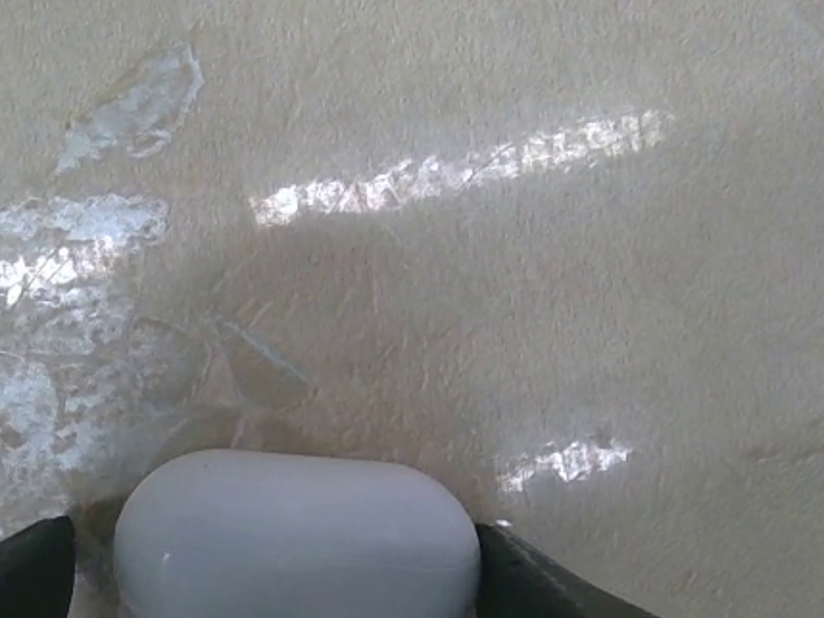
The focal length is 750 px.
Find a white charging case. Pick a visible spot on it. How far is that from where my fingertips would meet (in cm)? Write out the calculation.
Where the fingertips would meet: pixel (270, 538), depth ~ 14.8 cm
White charging case: pixel (254, 557), depth ~ 12.7 cm
Ahead = object depth - fingertip depth = 12.7 - 14.8 = -2.1 cm
Right of the fingertips ~ -0.2 cm
Down from the fingertips ~ 0.0 cm
Total distance = sqrt(ahead**2 + right**2 + down**2) = sqrt((-2.1)**2 + (-0.2)**2 + 0.0**2) = 2.1 cm
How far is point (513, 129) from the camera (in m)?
0.137
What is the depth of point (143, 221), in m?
0.141
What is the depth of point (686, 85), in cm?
13.6
